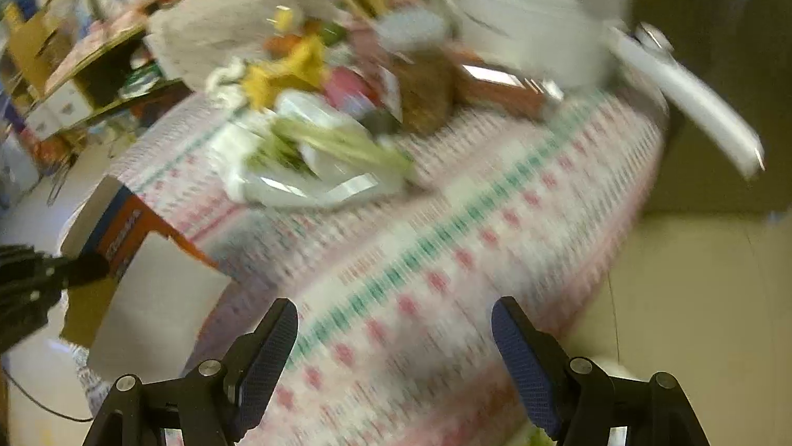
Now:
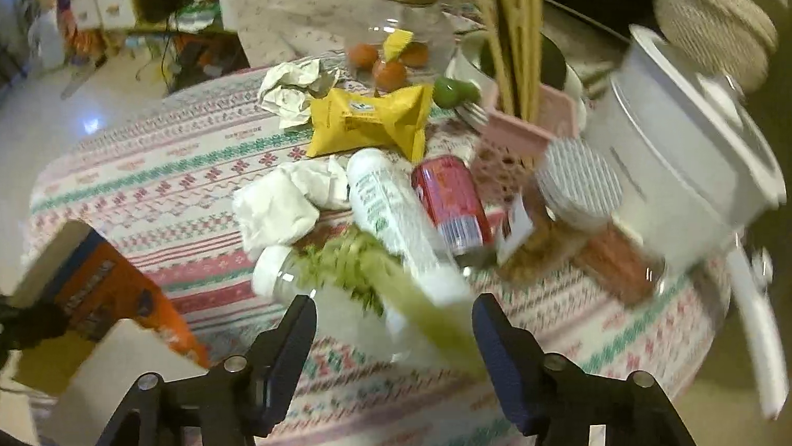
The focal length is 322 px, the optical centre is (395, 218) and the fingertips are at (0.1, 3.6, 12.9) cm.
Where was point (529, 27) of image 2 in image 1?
out of view
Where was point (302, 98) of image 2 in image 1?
[239, 87]
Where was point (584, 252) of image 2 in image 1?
[465, 87]
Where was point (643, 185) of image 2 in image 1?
[502, 27]
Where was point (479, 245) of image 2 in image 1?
[374, 111]
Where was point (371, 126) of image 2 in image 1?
[286, 79]
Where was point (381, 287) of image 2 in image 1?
[293, 136]
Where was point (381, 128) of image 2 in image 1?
[293, 77]
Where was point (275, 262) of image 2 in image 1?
[237, 172]
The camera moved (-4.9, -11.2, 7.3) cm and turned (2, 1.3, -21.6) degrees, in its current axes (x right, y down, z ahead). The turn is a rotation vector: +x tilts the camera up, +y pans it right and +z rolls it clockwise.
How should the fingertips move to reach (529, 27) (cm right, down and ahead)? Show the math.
Same point in image 1: out of view, so can't triangulate
Depth ≈ 20.5 cm
Right of the camera ≈ 10.5 cm
Down from the camera ≈ -15.1 cm
Offset = (right, down, depth) - fingertips = (10.5, -15.1, 20.5) - (0.1, 3.6, 12.9) = (10.4, -18.7, 7.6) cm
Between the fingers? no
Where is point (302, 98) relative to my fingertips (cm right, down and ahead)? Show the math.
Same point in image 1: (239, 87)
Lens distortion: too large to triangulate
Depth ≈ 30.5 cm
Right of the camera ≈ -9.7 cm
Down from the camera ≈ -12.4 cm
Offset = (right, down, depth) - fingertips = (-9.7, -12.4, 30.5) - (0.1, 3.6, 12.9) = (-9.8, -16.0, 17.6) cm
Between the fingers? no
